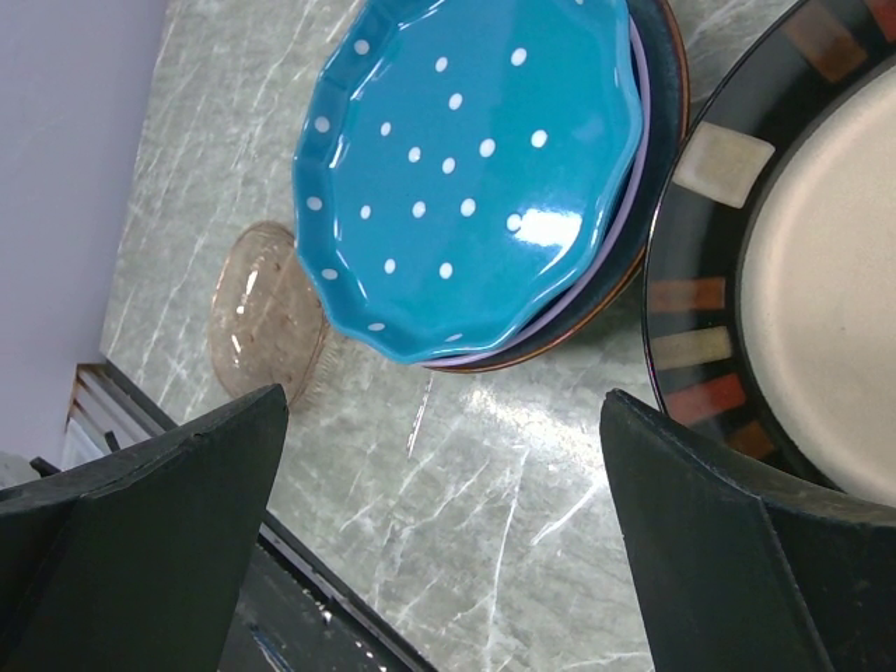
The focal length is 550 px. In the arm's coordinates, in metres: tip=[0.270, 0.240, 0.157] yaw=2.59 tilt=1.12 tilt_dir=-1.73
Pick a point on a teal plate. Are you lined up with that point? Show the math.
Teal plate: at (471, 133)
Going straight down, the gripper lands at: (641, 396)
Offset right in the image ≈ -0.052 m
Offset up in the image ≈ 0.123 m
Image right, in the arm's axes = (cos(yaw), sin(yaw)) = (cos(2.59), sin(2.59)) = (-0.852, 0.524)
Image up, in the arm's axes = (-sin(yaw), cos(yaw)) = (-0.524, -0.852)
Move = offset right × image right + offset up × image up = -0.052 × (-0.852, 0.524) + 0.123 × (-0.524, -0.852) = (-0.020, -0.132) m
Target = tip + move = (0.270, 0.240) + (-0.020, -0.132) = (0.250, 0.108) m
Length of the move = √((-0.020)² + (-0.132)²) = 0.134 m
Lined up (within 0.02 m)? 0.134 ≥ 0.02, so no
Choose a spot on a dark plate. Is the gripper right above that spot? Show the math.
Dark plate: at (826, 48)
Going straight down, the gripper lands at: (641, 396)
Offset right in the image ≈ 0.087 m
Offset up in the image ≈ 0.112 m
Image right, in the arm's axes = (cos(yaw), sin(yaw)) = (cos(2.59), sin(2.59)) = (-0.852, 0.524)
Image up, in the arm's axes = (-sin(yaw), cos(yaw)) = (-0.524, -0.852)
Move = offset right × image right + offset up × image up = 0.087 × (-0.852, 0.524) + 0.112 × (-0.524, -0.852) = (-0.133, -0.050) m
Target = tip + move = (0.270, 0.240) + (-0.133, -0.050) = (0.137, 0.190) m
Length of the move = √((-0.133)² + (-0.050)²) = 0.142 m
Lined up (within 0.02 m)? 0.142 ≥ 0.02, so no
